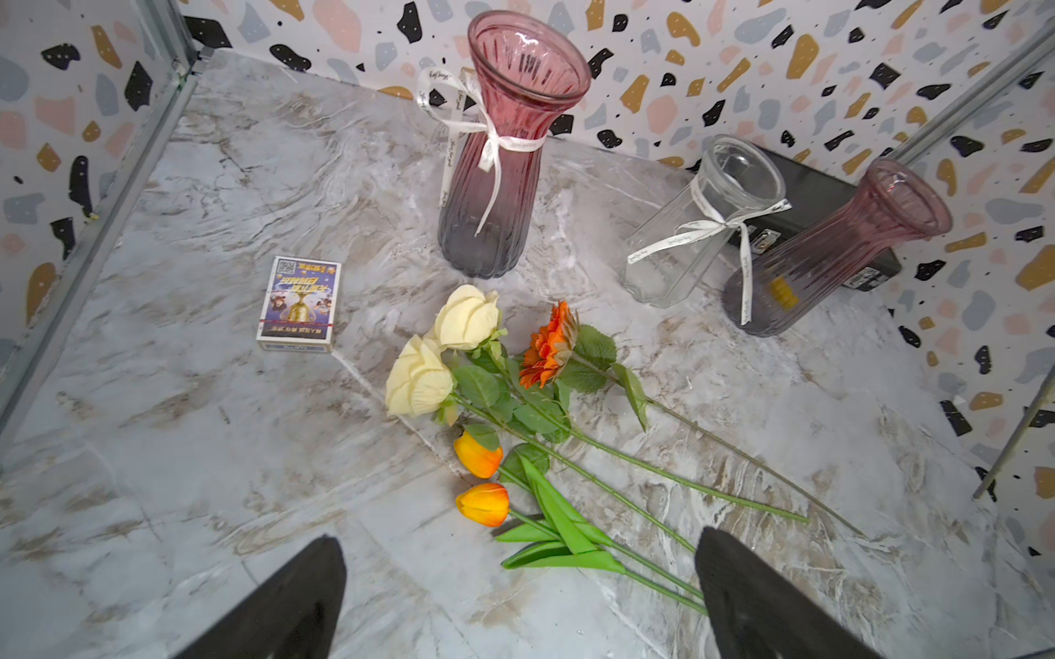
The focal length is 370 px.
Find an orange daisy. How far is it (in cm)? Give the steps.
Location: (547, 355)
Edges: (523, 386), (572, 315)
Size in the image = √((572 - 523)² + (386 - 315)²) = 86 px
True size ≈ 8.6 cm
Distance from the camera = focal length × true size / size in the image = 370 × 8.6 / 86 = 37.0 cm
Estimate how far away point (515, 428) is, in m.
0.374
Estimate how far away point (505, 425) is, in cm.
36.6
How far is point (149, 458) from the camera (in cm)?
28.3
